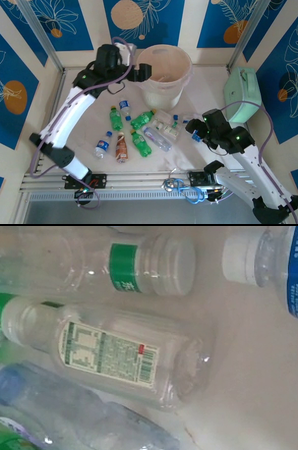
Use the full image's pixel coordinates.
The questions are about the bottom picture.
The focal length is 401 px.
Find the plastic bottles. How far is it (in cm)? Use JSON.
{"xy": [104, 352], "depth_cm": 25.4}
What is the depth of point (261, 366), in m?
0.272
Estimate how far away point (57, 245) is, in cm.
26.4
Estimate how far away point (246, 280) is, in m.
0.230
